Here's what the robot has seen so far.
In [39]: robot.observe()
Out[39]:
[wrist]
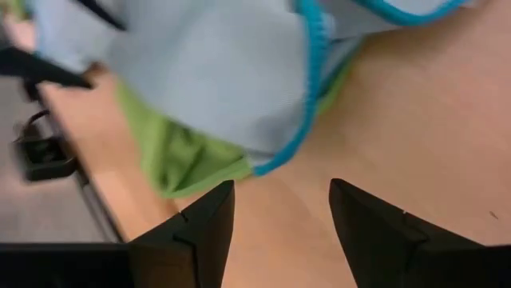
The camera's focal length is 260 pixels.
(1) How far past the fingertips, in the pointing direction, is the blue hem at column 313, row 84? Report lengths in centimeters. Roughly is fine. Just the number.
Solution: 2
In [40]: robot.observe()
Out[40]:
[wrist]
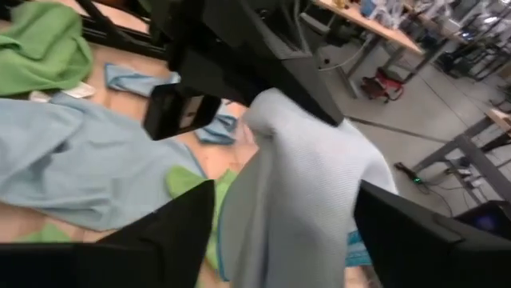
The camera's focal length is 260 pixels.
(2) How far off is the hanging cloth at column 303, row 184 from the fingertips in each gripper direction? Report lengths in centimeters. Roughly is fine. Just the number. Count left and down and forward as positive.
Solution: (-1, -1, -2)
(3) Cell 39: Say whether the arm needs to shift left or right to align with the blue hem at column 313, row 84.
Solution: right
